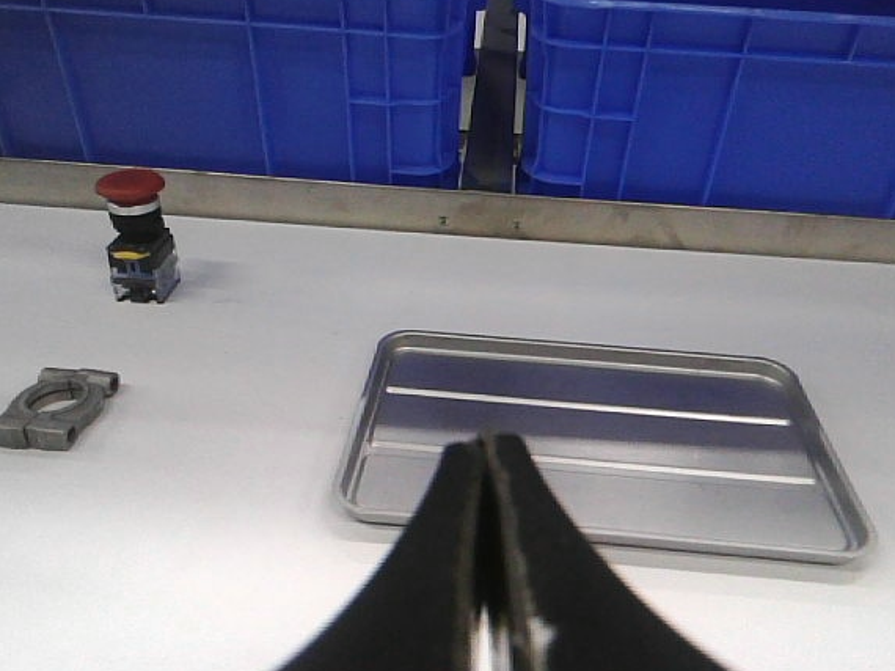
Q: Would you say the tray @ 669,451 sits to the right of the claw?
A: yes
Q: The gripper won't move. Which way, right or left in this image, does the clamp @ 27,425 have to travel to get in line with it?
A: right
